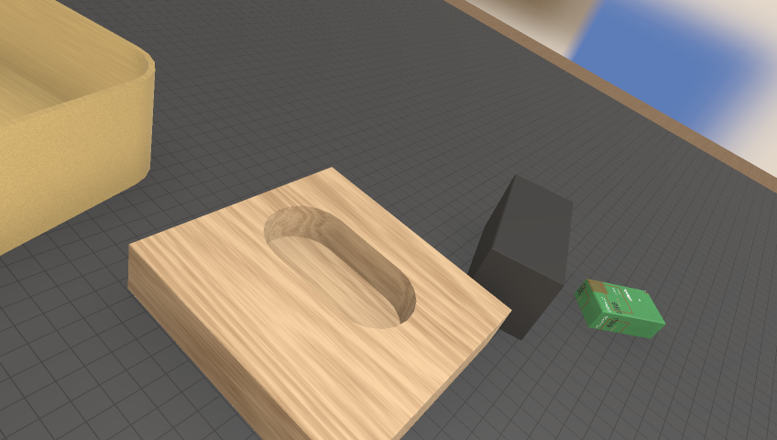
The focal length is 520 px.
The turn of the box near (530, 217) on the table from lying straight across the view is 69 deg.
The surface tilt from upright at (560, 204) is 90 deg.
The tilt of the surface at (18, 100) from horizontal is 0 deg.
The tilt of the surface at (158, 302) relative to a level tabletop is 90 deg.
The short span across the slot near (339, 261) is 5 cm.
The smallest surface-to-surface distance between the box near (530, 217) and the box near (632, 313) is 3 cm.
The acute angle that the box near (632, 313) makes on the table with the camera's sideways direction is 3 deg.
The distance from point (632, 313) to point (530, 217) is 10 cm.
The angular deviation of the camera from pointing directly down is 53 deg.
